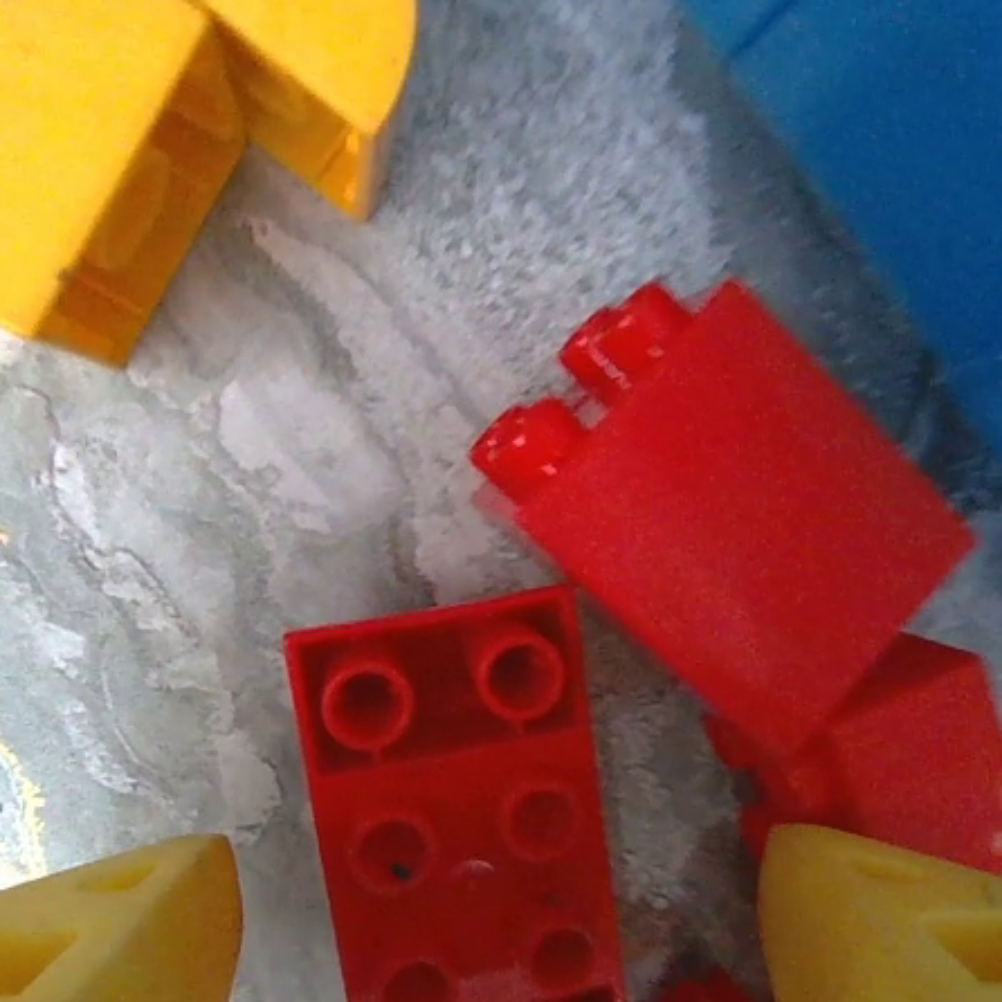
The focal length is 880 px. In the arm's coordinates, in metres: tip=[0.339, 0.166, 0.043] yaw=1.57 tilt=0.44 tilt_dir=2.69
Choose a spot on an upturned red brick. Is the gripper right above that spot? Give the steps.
Upturned red brick: pixel (468, 866)
Going straight down, the gripper lands at: (500, 868)
Gap right in the picture ~ -0.004 m
Gap up in the picture ~ 0.000 m
Picture right, in the arm's axes = (cos(yaw), sin(yaw)) = (cos(1.57), sin(1.57)) = (0.001, 1.000)
Picture up, in the arm's axes = (-sin(yaw), cos(yaw)) = (-1.000, 0.001)
Move = gap right * picture right + gap up * picture up = -0.004 * (0.001, 1.000) + 0.000 * (-1.000, 0.001) = (0.000, -0.004) m
Goal = tip + move = (0.339, 0.166) + (0.000, -0.004) = (0.339, 0.162) m
Distance to move = sqrt(0.000**2 + (-0.004)**2) = 0.004 m
Lined up (within 0.02 m)? 0.004 < 0.02, so yes
